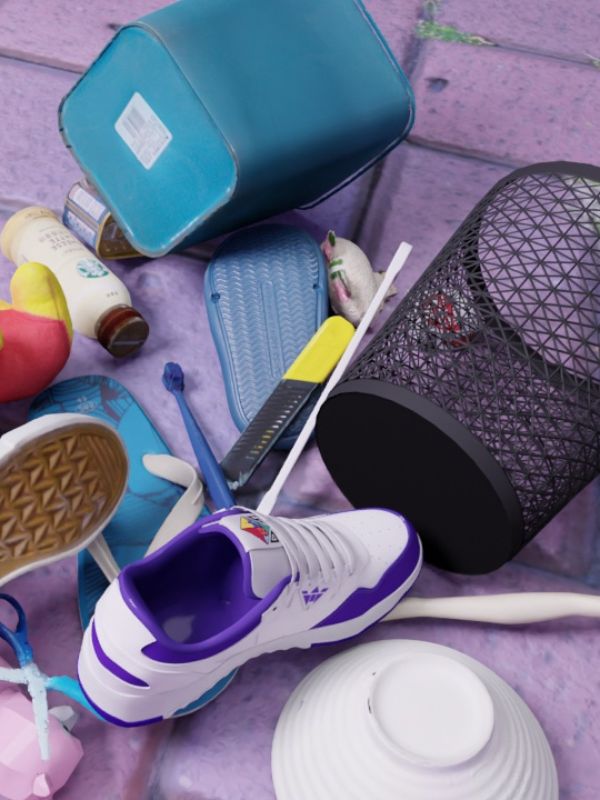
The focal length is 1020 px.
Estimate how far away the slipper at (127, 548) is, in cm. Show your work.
Edges: (81, 376), (178, 717)
Real span across the view ≈ 24.8 cm
Span in the image = sqrt((178 - 81)^2 + (717 - 376)^2) = 355 px
Depth = focal length * real span / span in the image = 1020 * 24.8 / 355 = 71.3 cm
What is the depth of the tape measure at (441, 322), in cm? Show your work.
Edges: (411, 318), (478, 318)
Real span across the view ≈ 5.9 cm
Span in the image = 478 - 411 = 67 px
Depth = focal length * real span / span in the image = 1020 * 5.9 / 67 = 89.8 cm
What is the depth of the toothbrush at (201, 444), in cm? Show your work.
Edges: (166, 362), (226, 508)
Real span across the view ≈ 11.8 cm
Span in the image = sqrt((226 - 166)^2 + (508 - 362)^2) = 158 px
Depth = focal length * real span / span in the image = 1020 * 11.8 / 158 = 76.2 cm
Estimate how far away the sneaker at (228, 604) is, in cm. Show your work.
Edges: (77, 676), (411, 525)
Real span across the view ≈ 22.2 cm
Span in the image = sqrt((411 - 77)^2 + (676 - 525)^2) = 367 px
Depth = focal length * real span / span in the image = 1020 * 22.2 / 367 = 61.7 cm
